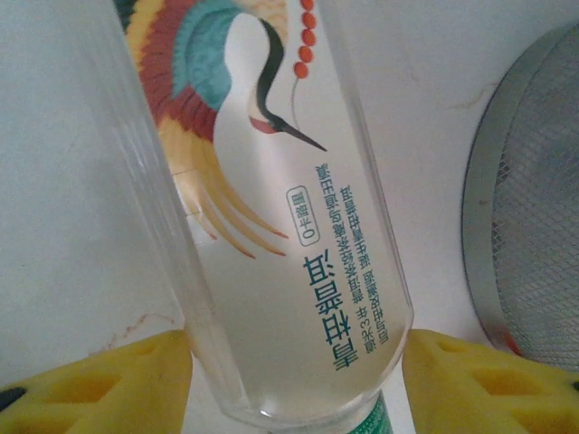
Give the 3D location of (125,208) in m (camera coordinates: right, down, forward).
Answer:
(-0.055, -0.003, 0.118)

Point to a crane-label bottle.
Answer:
(270, 227)

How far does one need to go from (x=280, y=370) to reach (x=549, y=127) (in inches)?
5.82

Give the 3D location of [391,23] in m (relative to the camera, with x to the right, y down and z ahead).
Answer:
(0.043, -0.081, 0.149)

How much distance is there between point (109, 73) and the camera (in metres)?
0.113

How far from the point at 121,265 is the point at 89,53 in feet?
0.224

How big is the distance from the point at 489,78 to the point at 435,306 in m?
0.115

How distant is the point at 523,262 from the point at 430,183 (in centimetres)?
5.1

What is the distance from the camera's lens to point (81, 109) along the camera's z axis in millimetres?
111

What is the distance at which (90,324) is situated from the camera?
0.386ft

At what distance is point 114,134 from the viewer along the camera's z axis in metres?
0.115

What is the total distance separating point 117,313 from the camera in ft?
0.395

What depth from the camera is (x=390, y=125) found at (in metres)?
0.153

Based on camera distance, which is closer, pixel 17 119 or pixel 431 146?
pixel 17 119

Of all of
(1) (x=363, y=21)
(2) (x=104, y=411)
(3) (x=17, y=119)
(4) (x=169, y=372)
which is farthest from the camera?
(1) (x=363, y=21)

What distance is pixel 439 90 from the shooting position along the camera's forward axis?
0.161 metres

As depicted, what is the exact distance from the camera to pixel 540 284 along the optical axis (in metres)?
0.142

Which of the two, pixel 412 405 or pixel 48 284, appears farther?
pixel 48 284
